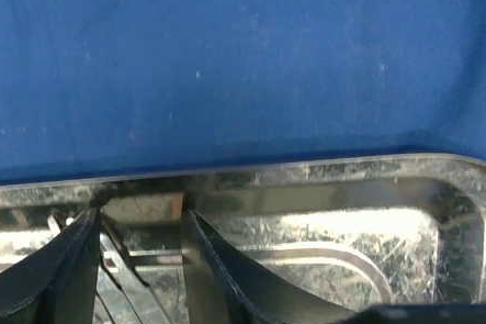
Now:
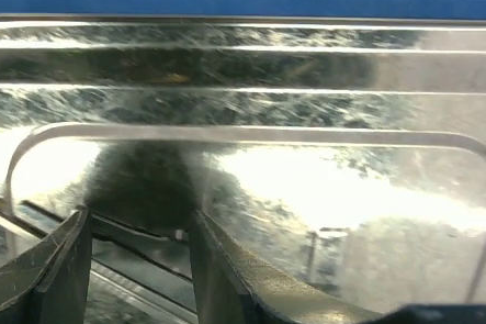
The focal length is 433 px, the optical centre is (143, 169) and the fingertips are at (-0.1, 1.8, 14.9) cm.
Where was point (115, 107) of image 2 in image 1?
[22, 247]
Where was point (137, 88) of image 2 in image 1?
[35, 232]
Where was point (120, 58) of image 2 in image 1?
[15, 212]
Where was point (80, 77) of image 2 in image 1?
out of view
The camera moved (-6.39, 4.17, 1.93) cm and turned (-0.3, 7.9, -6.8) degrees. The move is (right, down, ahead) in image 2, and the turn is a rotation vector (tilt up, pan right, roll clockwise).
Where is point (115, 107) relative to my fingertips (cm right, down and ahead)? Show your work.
Same point in image 1: (22, 247)
Lens distortion: small
Corrected for the turn = (22, 247) rotated by (0.3, -7.9, 6.8) degrees = (-54, 229)
Parallax in x = -54 - 115 = -169 px
Pixels from centre = -54 - 143 = -197 px
Depth = (focal length · move right - pixels from centre · move ahead) / parallax = (433 · (-6.39) - (-197) · 1.93) / (-169) = (-2766.87 - (-380.21)) / (-169) = -2386.66 / (-169) = 14.1 cm
Right of the camera = (x - centre x) · depth / focal length = (115 - 143) · 14.1 / 433 = -0.9 cm
Down from the camera = (y - centre y) · depth / focal length = (107 - 169) · 14.1 / 433 = -2.0 cm
From the fingertips = (right, down, depth) - fingertips = (-0.9, -2.0, 14.1) - (-0.1, 1.8, 14.9) = (-0.8, -3.8, -0.8) cm
Would closing now pinch that exact spot? no
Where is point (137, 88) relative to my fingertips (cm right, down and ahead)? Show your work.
Same point in image 1: (35, 232)
Lens distortion: small
Corrected for the turn = (35, 232) rotated by (0.3, -7.9, 6.8) degrees = (-38, 215)
Parallax in x = -38 - 137 = -175 px
Pixels from centre = -38 - 143 = -181 px
Depth = (focal length · move right - pixels from centre · move ahead) / parallax = (433 · (-6.39) - (-181) · 1.93) / (-175) = (-2766.87 - (-349.33)) / (-175) = -2417.54 / (-175) = 13.8 cm
Right of the camera = (x - centre x) · depth / focal length = (137 - 143) · 13.8 / 433 = -0.2 cm
Down from the camera = (y - centre y) · depth / focal length = (88 - 169) · 13.8 / 433 = -2.6 cm
From the fingertips = (right, down, depth) - fingertips = (-0.2, -2.6, 13.8) - (-0.1, 1.8, 14.9) = (-0.1, -4.4, -1.1) cm
Would closing now pinch that exact spot? no
